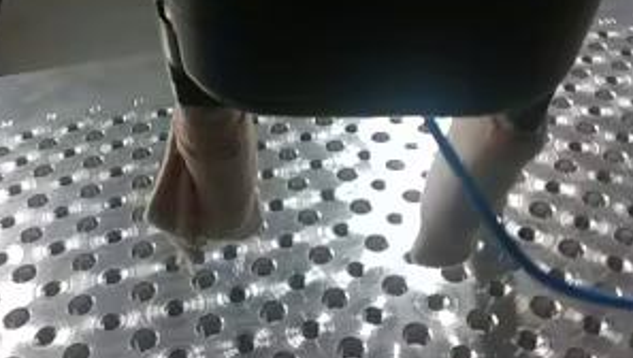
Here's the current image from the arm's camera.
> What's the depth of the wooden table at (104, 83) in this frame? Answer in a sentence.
I can't tell, because I don't see any wooden table.
